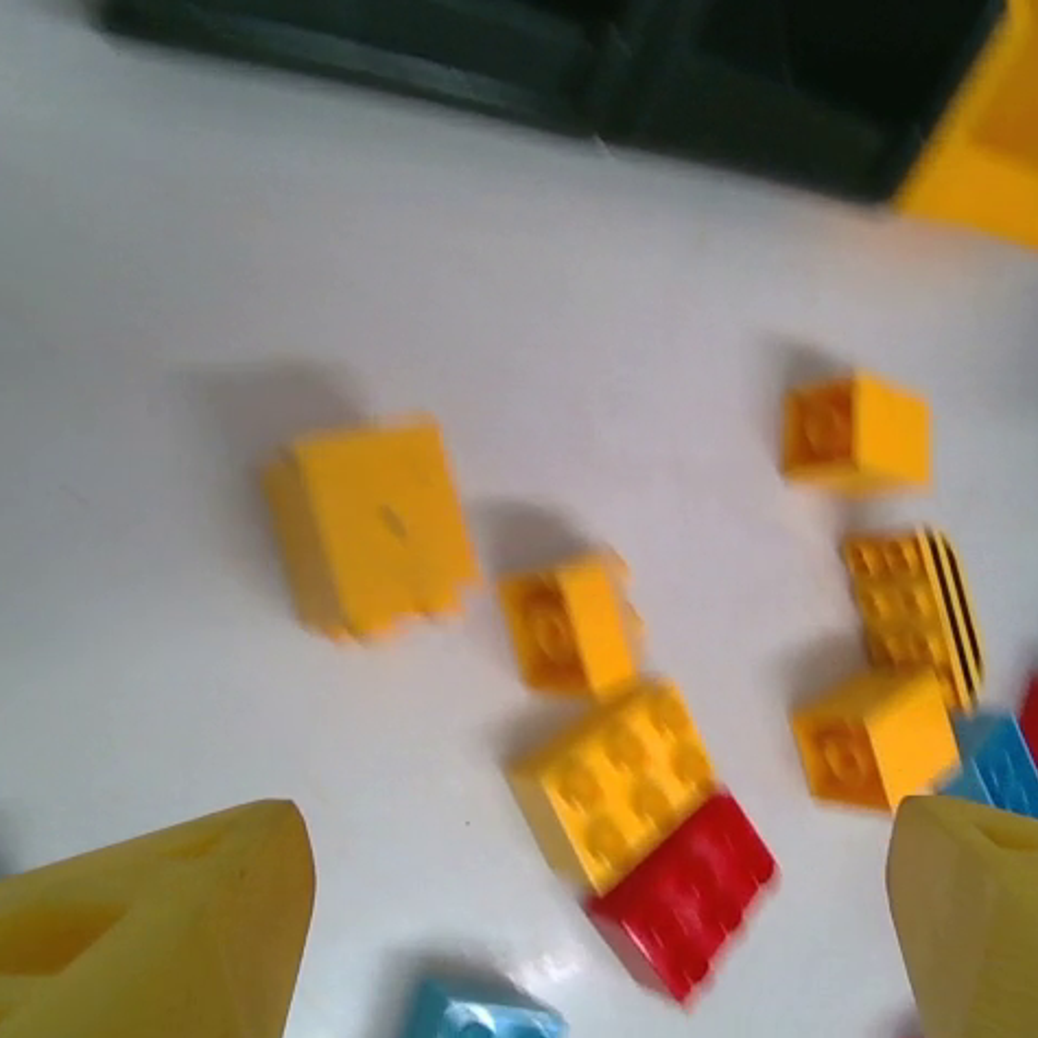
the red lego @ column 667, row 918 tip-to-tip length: 5.0 centimetres
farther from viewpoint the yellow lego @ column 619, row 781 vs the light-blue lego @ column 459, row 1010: The yellow lego
